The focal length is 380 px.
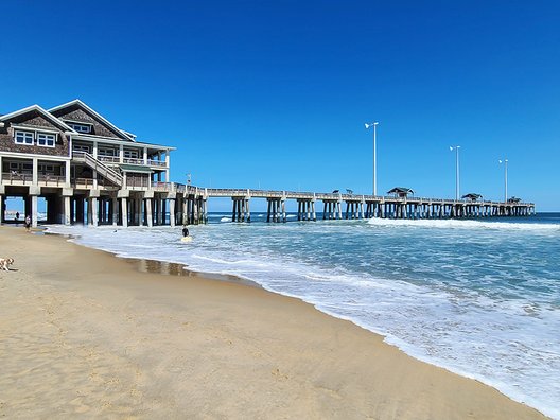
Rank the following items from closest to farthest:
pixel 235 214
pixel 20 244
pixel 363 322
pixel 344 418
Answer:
pixel 344 418 → pixel 363 322 → pixel 20 244 → pixel 235 214

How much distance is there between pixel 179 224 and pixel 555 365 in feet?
133

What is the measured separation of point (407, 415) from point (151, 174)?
127ft

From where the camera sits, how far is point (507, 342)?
6.05m

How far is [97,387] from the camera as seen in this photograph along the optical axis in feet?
12.0

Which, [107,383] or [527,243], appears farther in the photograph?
[527,243]

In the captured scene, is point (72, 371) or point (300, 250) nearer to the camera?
point (72, 371)

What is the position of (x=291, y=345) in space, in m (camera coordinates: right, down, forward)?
(0.15, 1.91, 5.42)

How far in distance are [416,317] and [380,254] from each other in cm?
1121

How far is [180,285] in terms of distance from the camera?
31.3 ft

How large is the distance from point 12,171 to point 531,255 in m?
37.4

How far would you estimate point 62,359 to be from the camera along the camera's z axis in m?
4.31

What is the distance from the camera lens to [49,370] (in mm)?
3965

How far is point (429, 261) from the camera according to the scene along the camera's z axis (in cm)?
1594

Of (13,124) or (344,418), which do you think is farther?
(13,124)

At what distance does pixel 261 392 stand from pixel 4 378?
2569 millimetres

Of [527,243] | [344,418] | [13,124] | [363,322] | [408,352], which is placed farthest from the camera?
[13,124]

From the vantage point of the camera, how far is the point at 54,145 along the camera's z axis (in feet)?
108

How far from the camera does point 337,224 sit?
5378 cm

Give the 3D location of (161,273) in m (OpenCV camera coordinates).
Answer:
(-3.57, 1.91, 11.46)

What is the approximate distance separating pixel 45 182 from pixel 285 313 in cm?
3157

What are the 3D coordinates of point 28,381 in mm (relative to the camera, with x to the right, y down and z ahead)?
(-2484, 1689, 3705)

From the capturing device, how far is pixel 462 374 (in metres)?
4.70
